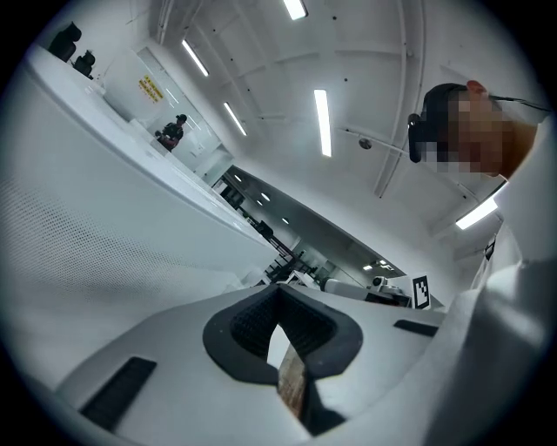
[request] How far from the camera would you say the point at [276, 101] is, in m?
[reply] 2.908 metres
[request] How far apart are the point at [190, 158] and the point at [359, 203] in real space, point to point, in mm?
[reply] 5476 millimetres
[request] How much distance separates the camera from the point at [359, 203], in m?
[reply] 2.917 metres
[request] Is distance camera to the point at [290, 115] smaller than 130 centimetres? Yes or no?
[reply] no
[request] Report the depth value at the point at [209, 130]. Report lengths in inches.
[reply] 149.6 inches
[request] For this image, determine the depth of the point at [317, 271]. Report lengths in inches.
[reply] 175.0 inches
